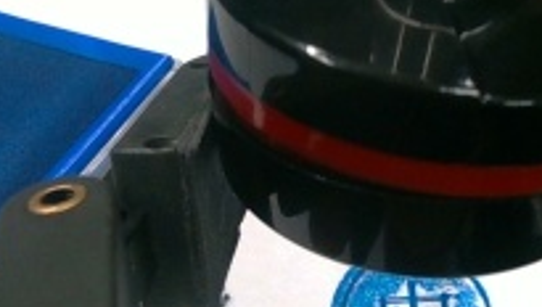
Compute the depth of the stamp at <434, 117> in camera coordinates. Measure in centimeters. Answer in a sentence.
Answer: The distance from the camera to the stamp at <434, 117> is 4.4 cm.
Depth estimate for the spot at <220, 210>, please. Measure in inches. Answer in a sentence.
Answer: Seen from the camera, the spot at <220, 210> lies at a depth of 2.9 in.
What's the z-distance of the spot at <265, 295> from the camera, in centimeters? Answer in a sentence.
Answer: Relative to the camera, the spot at <265, 295> sits at a depth of 15.8 cm.
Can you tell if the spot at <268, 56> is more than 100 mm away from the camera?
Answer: No.
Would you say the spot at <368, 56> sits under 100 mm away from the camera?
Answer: Yes.
